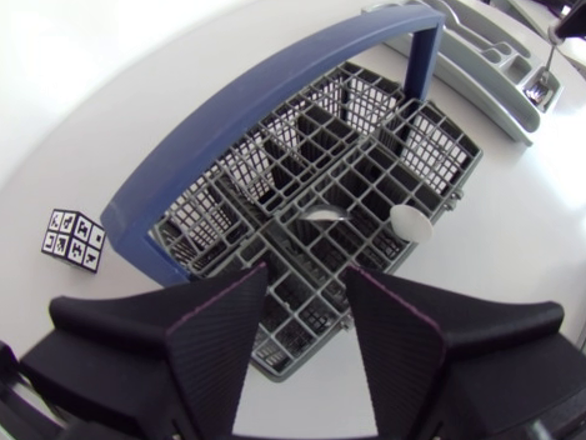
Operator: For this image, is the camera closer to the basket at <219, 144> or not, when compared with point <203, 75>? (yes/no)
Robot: Yes
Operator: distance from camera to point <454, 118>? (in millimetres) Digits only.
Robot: 339
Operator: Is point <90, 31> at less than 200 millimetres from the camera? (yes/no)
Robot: No
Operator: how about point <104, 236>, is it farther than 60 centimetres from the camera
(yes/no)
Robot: No
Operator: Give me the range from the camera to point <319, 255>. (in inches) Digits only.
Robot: 6.4
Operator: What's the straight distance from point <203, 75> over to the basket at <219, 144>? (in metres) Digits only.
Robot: 0.422
